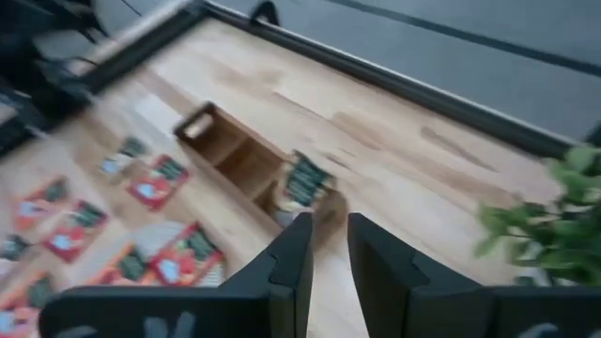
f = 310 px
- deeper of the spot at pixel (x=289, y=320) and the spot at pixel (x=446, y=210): the spot at pixel (x=446, y=210)
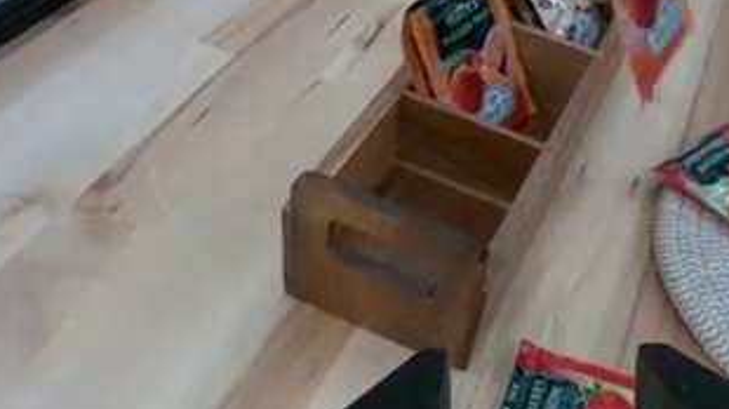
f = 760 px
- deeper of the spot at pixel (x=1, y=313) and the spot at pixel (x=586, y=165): the spot at pixel (x=586, y=165)
